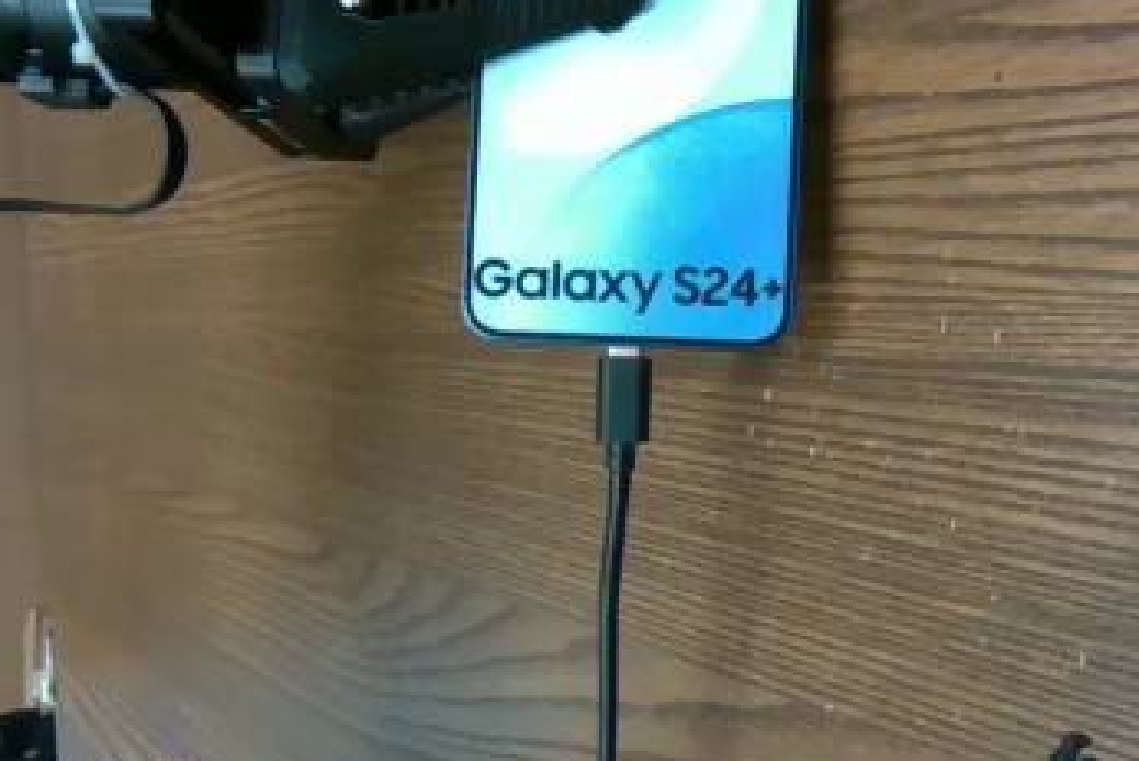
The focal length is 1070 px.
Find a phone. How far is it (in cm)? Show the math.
Location: (633, 169)
Edges: (480, 91), (799, 105)
Size in pixels = sqrt((799 - 480)^2 + (105 - 91)^2) = 319 px
Real size: about 7.2 cm
Depth = focal length * real size / size in pixels = 1070 * 7.2 / 319 = 24.2 cm
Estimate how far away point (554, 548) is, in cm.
34.7
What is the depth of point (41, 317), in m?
0.766
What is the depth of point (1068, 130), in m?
0.214
